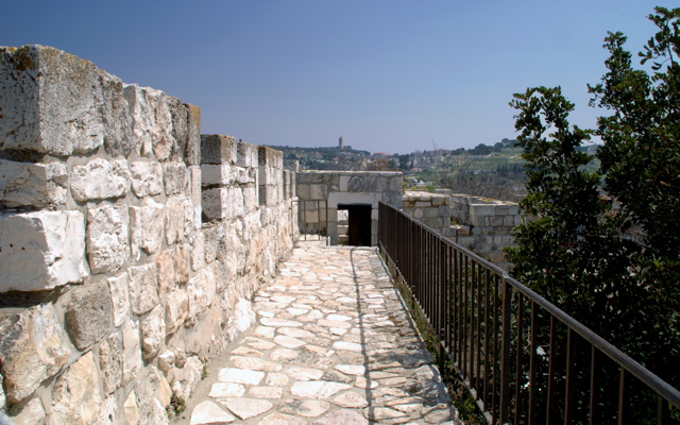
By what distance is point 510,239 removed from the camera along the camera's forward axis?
11633 mm

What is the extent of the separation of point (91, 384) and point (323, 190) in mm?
8979

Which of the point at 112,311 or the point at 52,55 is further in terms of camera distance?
the point at 112,311

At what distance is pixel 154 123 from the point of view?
2.62 metres

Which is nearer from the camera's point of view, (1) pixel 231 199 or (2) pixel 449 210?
(1) pixel 231 199

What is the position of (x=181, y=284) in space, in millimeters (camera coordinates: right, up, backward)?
(-1006, -454, -3006)

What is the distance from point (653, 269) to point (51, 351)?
135 inches

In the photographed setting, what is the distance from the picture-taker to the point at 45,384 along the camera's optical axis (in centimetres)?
164

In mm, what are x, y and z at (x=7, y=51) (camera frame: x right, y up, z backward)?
(-1132, 549, -1618)

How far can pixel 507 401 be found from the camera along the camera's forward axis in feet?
7.30

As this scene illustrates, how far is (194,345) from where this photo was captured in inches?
126

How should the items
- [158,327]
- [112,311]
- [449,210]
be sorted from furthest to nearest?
1. [449,210]
2. [158,327]
3. [112,311]

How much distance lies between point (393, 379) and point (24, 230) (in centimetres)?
251

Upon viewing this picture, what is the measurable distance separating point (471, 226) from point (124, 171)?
34.7 feet

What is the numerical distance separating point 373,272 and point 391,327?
103 inches

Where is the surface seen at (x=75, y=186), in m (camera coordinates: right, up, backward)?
(-1.02, 0.10, -1.84)

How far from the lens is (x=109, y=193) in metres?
2.09

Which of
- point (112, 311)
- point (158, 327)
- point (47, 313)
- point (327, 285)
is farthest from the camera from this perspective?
point (327, 285)

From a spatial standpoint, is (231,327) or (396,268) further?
(396,268)

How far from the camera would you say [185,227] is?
3.12 meters

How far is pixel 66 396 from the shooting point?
1.72 metres

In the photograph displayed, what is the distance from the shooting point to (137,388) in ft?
7.57

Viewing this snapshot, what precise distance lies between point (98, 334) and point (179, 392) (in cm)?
101
